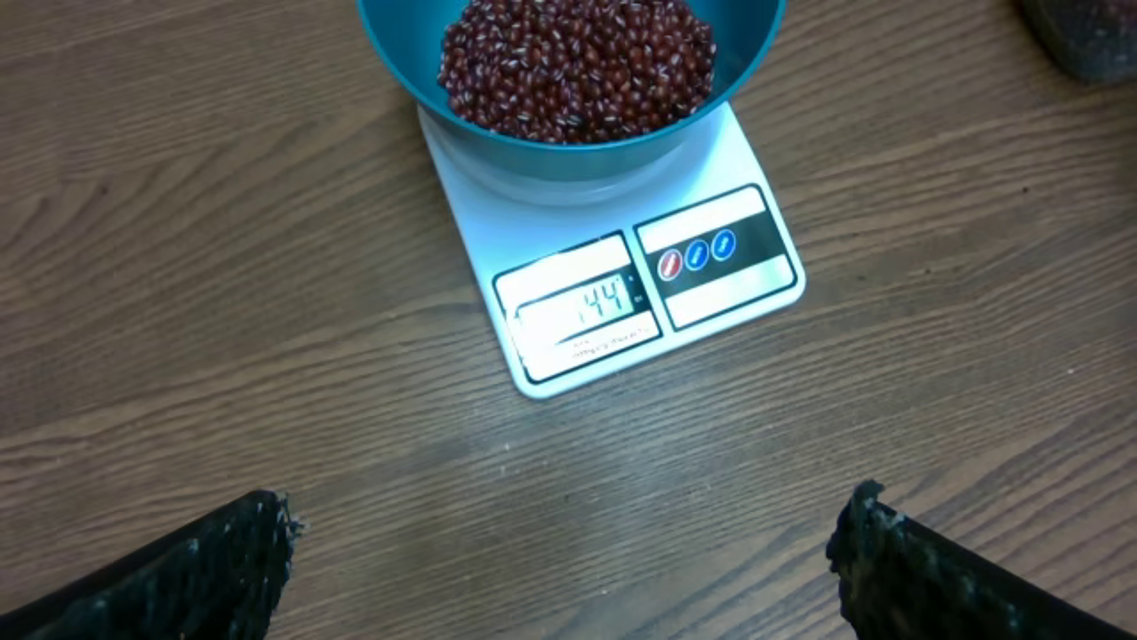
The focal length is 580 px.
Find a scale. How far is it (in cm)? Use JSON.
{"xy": [626, 264], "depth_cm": 28.0}
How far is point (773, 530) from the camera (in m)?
0.272
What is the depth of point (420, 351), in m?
0.289
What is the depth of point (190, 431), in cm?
27.9
